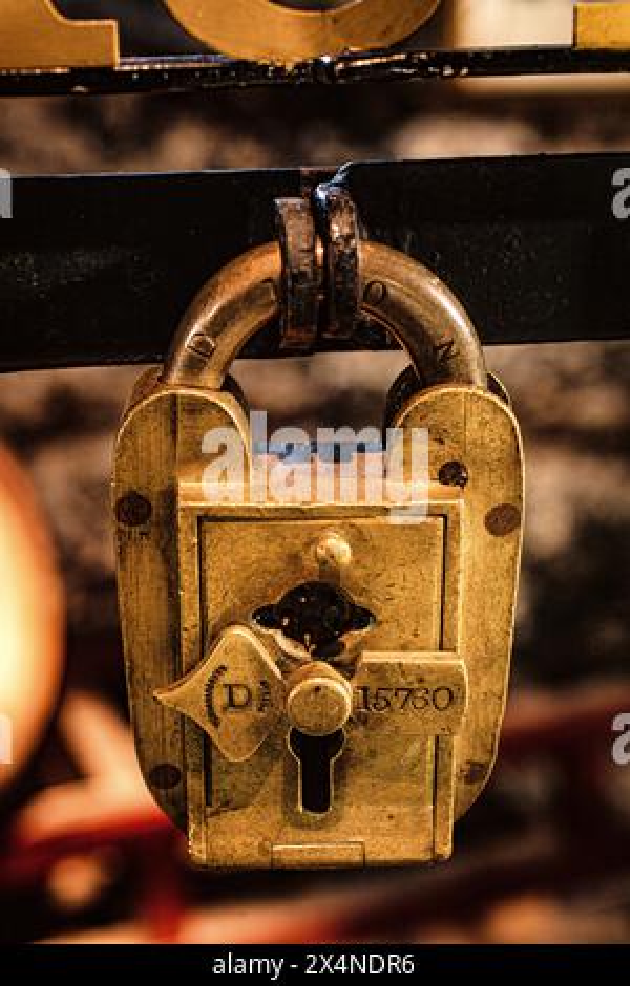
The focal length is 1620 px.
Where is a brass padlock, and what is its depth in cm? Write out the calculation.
Location: (320, 596)
Opposite edges: (311, 865), (362, 244)
Span in pixels = √((362 − 311)² + (865 − 244)²) = 623 px
Actual span ≈ 12.0 cm
Distance = focal length × actual span / span in pixels = 1620 × 12.0 / 623 = 31.2 cm
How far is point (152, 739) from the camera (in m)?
0.33
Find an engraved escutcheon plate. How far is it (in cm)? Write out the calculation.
Location: (232, 695)
Opposite edges: (227, 758), (236, 628)
Span in pixels = √((236 − 227)² + (758 − 628)²) = 130 px
Actual span ≈ 2.5 cm
Distance = focal length × actual span / span in pixels = 1620 × 2.5 / 130 = 31.2 cm
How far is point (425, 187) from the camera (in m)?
0.36
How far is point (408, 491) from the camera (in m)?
0.30
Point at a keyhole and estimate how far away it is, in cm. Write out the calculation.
Location: (316, 768)
Opposite edges: (316, 812), (318, 737)
Span in pixels = √((318 − 316)² + (812 − 737)²) = 75 px
Actual span ≈ 1.5 cm
Distance = focal length × actual span / span in pixels = 1620 × 1.5 / 75 = 32.4 cm
